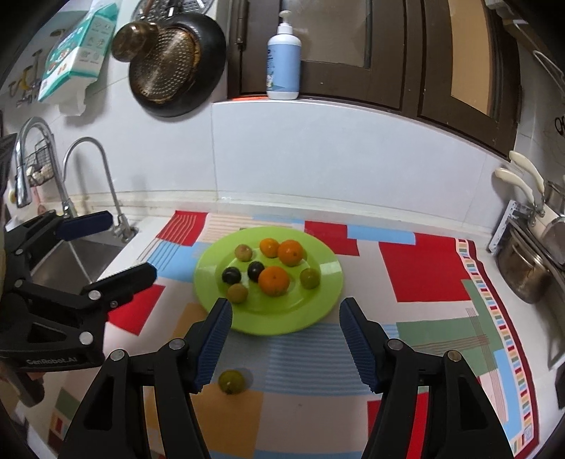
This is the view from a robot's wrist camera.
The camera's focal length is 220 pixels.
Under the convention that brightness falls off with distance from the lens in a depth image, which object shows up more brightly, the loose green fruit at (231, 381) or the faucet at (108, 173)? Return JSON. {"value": "the loose green fruit"}
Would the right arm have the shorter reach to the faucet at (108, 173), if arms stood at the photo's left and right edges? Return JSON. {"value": "no"}
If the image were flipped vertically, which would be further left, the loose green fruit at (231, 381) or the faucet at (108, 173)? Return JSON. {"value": "the faucet"}
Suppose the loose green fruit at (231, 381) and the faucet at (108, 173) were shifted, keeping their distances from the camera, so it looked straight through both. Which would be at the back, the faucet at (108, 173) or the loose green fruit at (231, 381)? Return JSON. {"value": "the faucet"}
